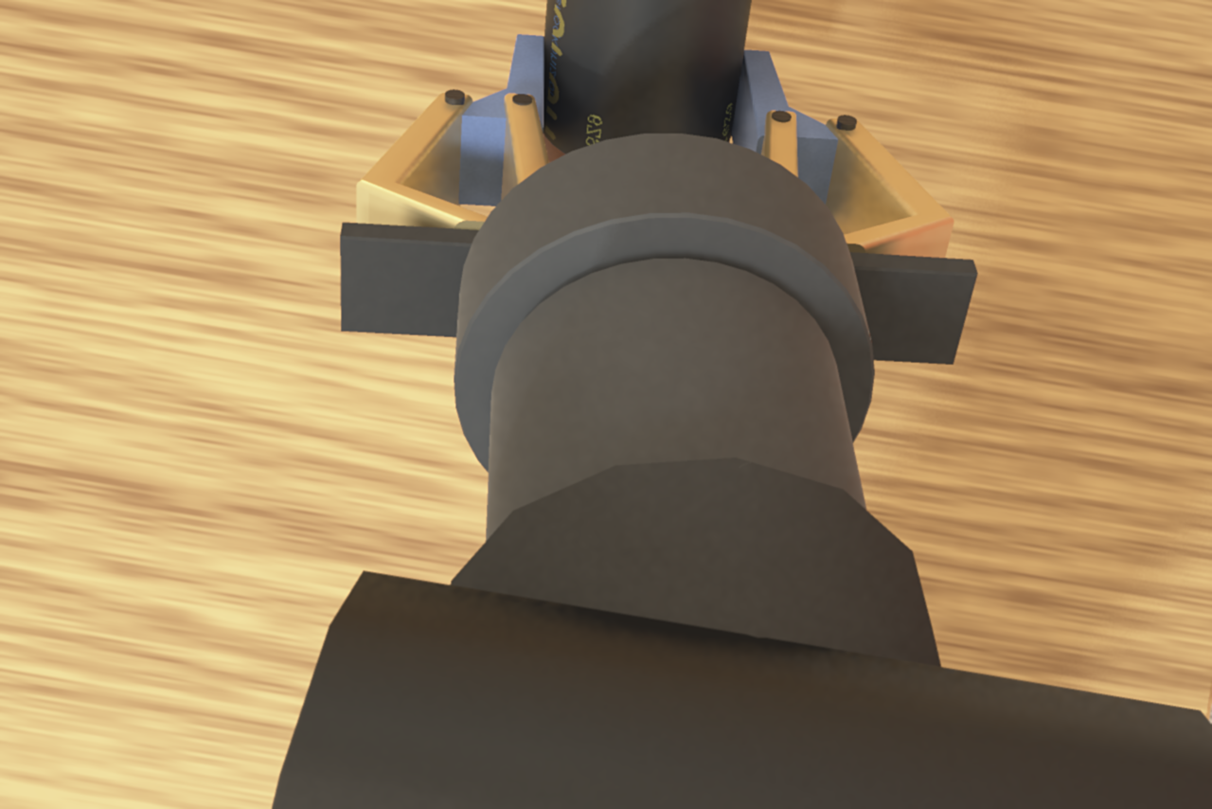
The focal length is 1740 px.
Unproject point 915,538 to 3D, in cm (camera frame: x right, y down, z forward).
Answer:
(10.6, 4.6, 59.8)

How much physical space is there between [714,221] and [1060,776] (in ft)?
0.443

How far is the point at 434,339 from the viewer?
1.970ft

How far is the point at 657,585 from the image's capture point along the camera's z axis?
0.789ft

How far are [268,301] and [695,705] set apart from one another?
420mm

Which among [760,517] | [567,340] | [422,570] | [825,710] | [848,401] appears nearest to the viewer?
[825,710]

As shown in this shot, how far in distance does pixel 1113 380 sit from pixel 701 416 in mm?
359

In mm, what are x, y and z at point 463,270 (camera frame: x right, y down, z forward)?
(-29, -27, 349)

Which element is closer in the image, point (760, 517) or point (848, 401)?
point (760, 517)

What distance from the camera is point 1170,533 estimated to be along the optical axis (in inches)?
23.52

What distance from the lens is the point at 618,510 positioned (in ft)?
0.829

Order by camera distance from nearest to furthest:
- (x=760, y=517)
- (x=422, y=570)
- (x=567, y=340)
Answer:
(x=760, y=517) < (x=567, y=340) < (x=422, y=570)

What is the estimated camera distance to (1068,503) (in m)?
0.598

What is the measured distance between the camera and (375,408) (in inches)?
23.61

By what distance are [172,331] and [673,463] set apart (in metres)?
0.378

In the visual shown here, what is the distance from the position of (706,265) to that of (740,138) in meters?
0.116

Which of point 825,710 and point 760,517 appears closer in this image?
point 825,710

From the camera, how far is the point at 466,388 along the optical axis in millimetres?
334

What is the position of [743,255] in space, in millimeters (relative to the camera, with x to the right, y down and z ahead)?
(25, -27, 316)

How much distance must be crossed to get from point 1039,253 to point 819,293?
0.302 meters

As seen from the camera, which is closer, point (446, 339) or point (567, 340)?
point (567, 340)

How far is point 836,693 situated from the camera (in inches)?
8.46

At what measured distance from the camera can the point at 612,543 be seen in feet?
0.814
